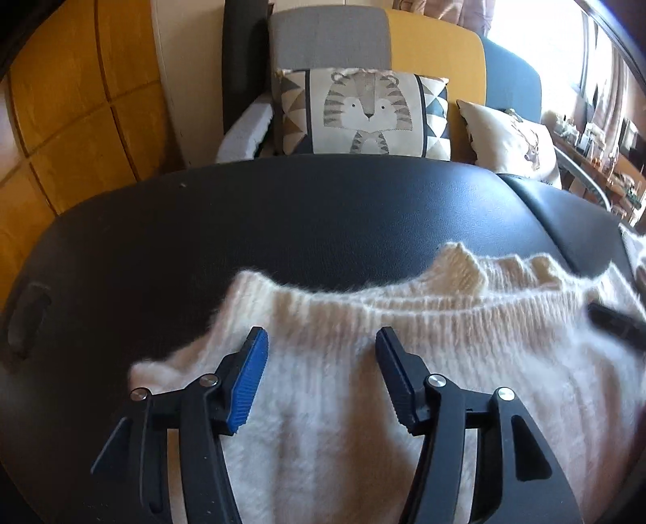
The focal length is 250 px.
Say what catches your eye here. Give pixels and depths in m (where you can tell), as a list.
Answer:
- tiger cushion (363,113): 0.555 m
- cream deer cushion (509,141): 0.539 m
- cluttered shelf (598,153)
- fluffy white knit sweater (458,346): 0.116 m

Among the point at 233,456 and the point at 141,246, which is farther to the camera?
the point at 141,246

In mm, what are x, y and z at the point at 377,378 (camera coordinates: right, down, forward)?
(28, 53, 109)

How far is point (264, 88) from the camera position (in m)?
0.658

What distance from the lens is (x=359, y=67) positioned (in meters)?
0.556

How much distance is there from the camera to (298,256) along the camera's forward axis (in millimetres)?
185

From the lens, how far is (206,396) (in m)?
0.067

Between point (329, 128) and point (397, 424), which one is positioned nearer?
point (397, 424)

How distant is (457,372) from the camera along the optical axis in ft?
0.350

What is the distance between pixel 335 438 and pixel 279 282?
108 millimetres

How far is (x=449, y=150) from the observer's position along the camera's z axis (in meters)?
0.631

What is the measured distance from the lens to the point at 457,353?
0.373 feet

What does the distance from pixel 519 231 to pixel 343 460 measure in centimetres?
27.1

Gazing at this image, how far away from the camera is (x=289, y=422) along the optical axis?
9.8cm

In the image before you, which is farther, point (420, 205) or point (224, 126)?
point (224, 126)

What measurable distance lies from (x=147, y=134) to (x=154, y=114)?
10.6cm

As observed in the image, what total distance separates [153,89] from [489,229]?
3.889 ft

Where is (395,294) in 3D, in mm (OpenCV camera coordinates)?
(47, 15, 147)
